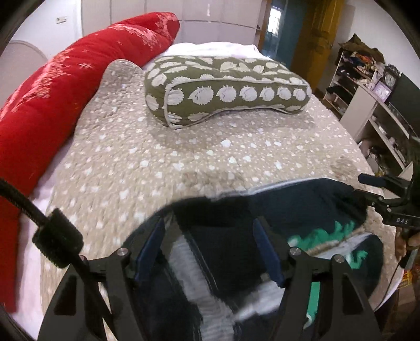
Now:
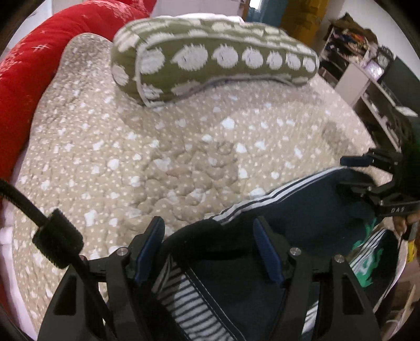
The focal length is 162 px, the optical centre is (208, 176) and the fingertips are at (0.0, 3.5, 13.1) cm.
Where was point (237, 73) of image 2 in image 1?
[237, 105]
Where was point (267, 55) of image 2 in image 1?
[260, 90]
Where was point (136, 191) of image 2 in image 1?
[158, 180]
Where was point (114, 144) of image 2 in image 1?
[145, 151]
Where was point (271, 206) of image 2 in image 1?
[249, 198]
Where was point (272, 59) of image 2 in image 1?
[265, 93]
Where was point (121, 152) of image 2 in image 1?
[150, 156]
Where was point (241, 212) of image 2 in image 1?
[224, 196]
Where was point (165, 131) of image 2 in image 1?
[182, 146]
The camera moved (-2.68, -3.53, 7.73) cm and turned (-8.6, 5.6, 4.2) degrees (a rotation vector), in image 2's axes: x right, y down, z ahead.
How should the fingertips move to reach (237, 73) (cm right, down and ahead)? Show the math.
Same point in image 1: (237, 105)
Lens distortion: too large to triangulate
Depth ≈ 20.6 cm
Right of the camera ≈ 4.4 cm
Down from the camera ≈ -15.7 cm
From the fingertips = (right, down, depth) − fingertips = (4.4, -15.7, 20.6) − (0.0, 3.5, 13.1) = (4.4, -19.2, 7.5) cm
Would the fingertips close on that exact spot? no
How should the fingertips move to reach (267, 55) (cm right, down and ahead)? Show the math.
Same point in image 1: (260, 90)
Lens distortion: too large to triangulate
Depth ≈ 19.1 cm
Right of the camera ≈ 9.3 cm
Down from the camera ≈ -19.4 cm
From the fingertips = (right, down, depth) − fingertips = (9.3, -19.4, 19.1) − (0.0, 3.5, 13.1) = (9.3, -22.9, 6.0) cm
Would the fingertips close on that exact spot? no
